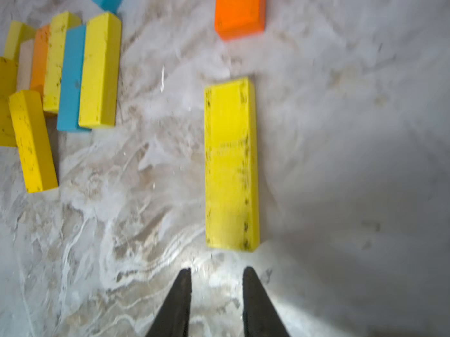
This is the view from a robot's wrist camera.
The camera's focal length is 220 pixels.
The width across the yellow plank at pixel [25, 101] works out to 3.1 cm.
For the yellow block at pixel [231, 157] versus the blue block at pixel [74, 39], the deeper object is the blue block.
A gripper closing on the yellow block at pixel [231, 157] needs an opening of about 3.0 cm.
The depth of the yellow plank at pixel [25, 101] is 20.2 cm.
